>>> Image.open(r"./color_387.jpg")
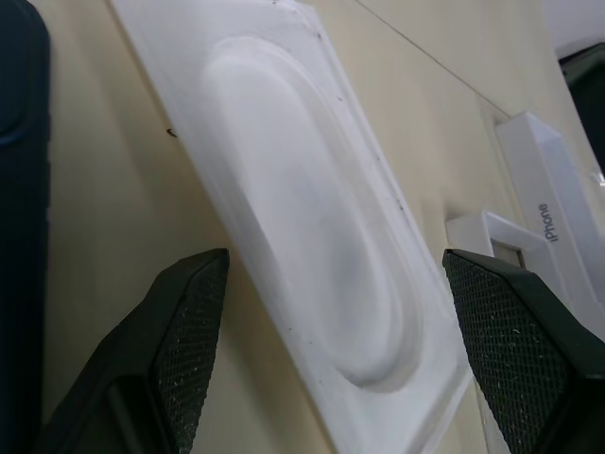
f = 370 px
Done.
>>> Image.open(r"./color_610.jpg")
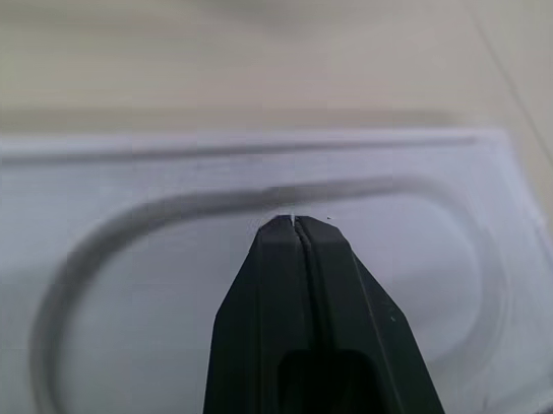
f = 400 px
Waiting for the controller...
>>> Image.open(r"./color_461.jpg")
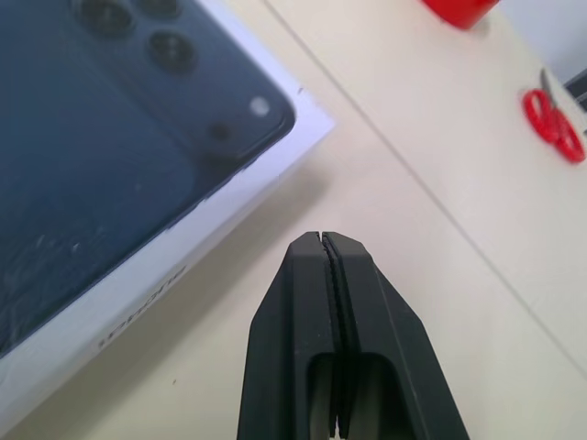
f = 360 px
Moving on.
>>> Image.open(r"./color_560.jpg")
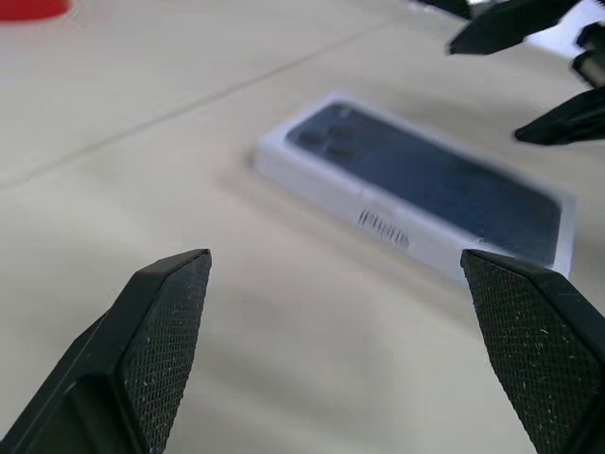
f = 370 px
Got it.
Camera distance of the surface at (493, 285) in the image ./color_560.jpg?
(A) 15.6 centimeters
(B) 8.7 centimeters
B
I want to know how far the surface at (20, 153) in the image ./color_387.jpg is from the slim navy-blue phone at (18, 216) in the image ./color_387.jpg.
1.4 centimeters
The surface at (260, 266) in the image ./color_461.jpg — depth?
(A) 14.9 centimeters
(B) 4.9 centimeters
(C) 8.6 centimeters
A
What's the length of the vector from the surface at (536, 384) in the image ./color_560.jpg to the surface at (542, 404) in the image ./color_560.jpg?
0.3 centimeters
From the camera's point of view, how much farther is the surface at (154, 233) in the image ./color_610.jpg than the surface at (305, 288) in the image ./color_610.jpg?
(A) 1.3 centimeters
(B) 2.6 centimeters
B
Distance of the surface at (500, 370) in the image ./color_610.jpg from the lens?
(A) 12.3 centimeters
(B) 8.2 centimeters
A
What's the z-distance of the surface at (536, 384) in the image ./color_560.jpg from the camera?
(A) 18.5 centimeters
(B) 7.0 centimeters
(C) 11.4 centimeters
B
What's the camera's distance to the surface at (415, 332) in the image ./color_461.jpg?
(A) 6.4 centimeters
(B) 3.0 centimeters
A
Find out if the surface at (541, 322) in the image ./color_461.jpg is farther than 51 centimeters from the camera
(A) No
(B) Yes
A
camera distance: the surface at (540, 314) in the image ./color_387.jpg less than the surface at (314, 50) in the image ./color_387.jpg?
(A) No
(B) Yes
B
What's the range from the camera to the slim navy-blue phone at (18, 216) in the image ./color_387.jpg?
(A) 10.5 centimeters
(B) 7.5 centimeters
B
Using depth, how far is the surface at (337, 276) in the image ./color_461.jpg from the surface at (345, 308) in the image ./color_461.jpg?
0.8 centimeters
